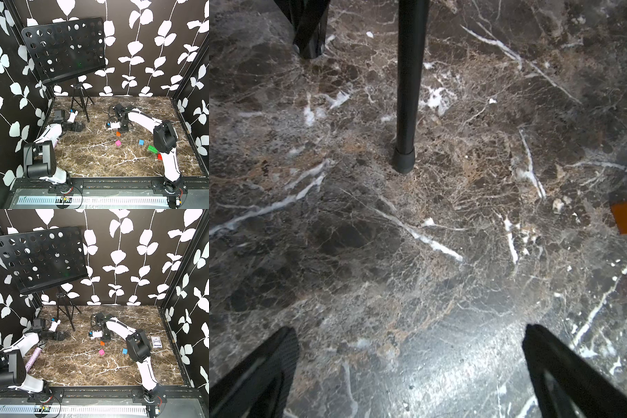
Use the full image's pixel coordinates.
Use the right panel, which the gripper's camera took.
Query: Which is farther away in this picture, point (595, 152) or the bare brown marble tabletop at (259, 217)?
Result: point (595, 152)
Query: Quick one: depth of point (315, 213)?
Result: around 17.4 centimetres
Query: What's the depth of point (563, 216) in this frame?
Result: around 25.0 centimetres
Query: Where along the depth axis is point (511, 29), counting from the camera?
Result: around 27.7 centimetres
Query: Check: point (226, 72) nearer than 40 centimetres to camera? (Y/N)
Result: Y
